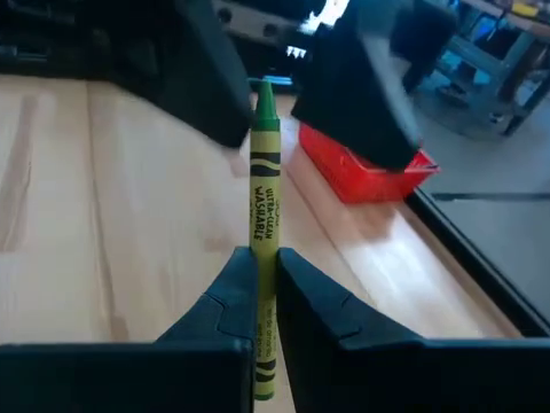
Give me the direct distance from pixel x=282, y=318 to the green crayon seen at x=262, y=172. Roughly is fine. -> 4 cm
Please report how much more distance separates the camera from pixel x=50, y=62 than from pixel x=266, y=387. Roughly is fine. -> 34 cm
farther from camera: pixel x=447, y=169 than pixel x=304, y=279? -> Yes
